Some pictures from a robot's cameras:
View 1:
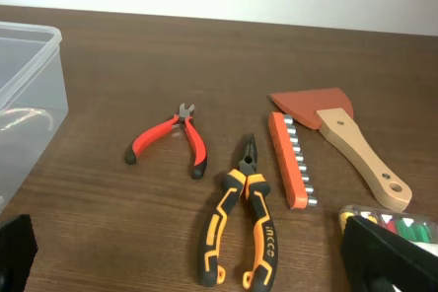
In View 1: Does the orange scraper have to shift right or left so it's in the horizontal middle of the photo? Left.
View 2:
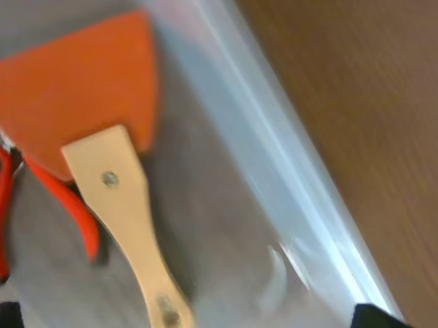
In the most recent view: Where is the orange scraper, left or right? Left.
